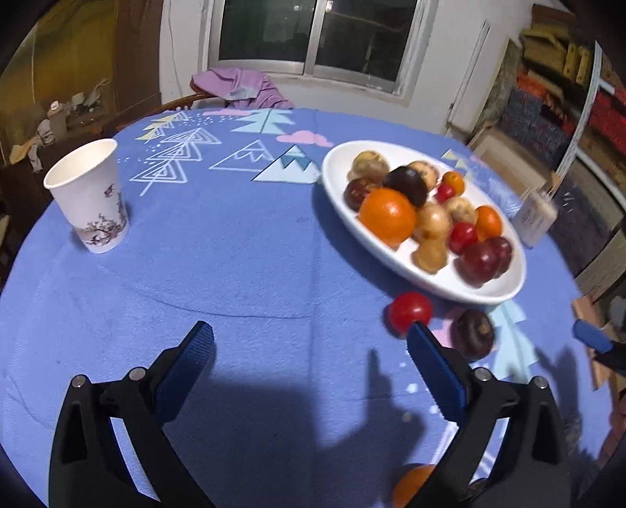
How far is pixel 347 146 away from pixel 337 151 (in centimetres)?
2.5

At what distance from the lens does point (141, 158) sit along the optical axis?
0.863ft

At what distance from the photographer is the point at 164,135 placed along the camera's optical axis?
0.312 metres

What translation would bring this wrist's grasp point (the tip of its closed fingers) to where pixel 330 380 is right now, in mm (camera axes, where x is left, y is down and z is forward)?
(-13, 39, 0)

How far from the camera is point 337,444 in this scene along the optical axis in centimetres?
10.5

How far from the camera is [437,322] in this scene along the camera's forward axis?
168mm

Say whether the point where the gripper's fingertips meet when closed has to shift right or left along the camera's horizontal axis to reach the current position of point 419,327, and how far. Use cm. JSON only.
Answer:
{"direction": "right", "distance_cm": 5.1}

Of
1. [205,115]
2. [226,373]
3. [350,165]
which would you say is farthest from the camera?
[205,115]

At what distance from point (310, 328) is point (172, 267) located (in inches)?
4.46

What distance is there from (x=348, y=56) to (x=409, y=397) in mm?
1494

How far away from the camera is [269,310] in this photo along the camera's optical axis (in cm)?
15.6

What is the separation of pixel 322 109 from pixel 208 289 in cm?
128.8

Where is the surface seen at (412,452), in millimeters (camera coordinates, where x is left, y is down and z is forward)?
(-64, 121, 102)

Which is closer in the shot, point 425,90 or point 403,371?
point 403,371

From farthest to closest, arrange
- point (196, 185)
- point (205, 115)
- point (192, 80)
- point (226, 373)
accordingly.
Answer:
point (192, 80) → point (205, 115) → point (196, 185) → point (226, 373)

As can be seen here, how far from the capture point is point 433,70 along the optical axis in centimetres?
91.5

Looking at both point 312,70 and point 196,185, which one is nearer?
point 196,185

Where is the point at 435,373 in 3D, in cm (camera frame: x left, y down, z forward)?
(-5.0, 4.6, 7.7)

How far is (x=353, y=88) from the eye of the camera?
1062 millimetres

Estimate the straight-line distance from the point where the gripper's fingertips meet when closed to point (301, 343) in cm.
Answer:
2.4

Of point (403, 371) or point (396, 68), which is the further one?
point (396, 68)

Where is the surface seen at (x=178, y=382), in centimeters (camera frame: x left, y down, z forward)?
(4.9, 4.7, 7.1)

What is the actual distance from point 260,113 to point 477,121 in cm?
150.3

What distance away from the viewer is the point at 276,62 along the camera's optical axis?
1000mm

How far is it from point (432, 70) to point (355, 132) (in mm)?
1155

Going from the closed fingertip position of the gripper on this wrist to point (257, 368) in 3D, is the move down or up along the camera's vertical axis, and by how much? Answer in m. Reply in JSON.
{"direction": "down", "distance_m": 0.031}

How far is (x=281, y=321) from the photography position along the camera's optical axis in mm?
152
